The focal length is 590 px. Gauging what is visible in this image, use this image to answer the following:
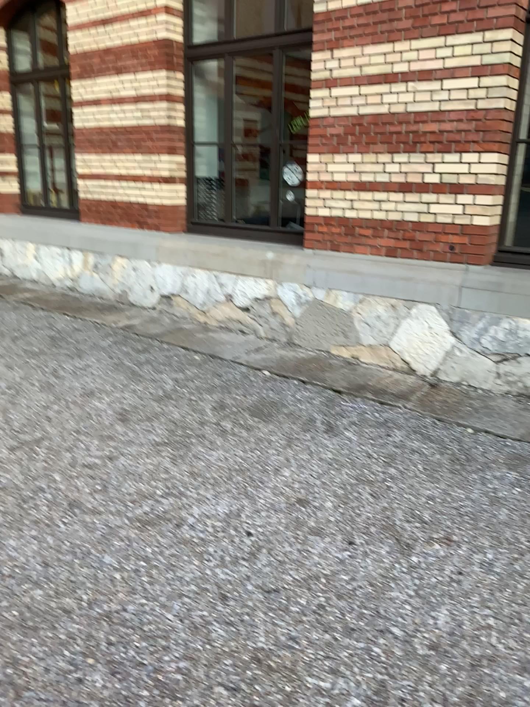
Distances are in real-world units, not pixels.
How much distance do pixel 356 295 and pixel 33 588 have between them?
10.9 feet

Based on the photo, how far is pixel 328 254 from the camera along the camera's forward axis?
4938 millimetres

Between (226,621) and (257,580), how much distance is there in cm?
24

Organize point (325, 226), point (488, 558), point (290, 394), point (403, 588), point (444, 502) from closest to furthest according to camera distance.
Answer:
point (403, 588)
point (488, 558)
point (444, 502)
point (290, 394)
point (325, 226)

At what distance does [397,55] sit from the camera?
426 centimetres

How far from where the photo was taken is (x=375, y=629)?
2072 mm

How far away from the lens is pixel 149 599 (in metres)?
2.18

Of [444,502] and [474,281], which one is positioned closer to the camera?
[444,502]

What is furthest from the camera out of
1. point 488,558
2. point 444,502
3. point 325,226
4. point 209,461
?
point 325,226

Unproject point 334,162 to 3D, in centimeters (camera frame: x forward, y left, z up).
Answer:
(478, -57, 149)

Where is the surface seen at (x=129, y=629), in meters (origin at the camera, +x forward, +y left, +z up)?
(2.04, 0.47, -0.99)

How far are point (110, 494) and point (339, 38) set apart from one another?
3.78 metres

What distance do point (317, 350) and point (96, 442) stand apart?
218cm

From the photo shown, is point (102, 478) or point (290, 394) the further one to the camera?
point (290, 394)

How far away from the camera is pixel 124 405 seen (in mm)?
3861

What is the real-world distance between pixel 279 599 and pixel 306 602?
4.1 inches

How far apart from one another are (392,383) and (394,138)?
1.84m

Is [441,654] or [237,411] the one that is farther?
[237,411]

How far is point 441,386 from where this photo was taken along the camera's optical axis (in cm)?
424

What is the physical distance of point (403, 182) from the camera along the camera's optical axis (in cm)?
445

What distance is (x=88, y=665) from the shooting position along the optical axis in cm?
189

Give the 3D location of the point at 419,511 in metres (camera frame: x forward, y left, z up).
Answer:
(2.78, -0.74, -0.79)

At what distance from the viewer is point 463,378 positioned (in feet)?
14.2
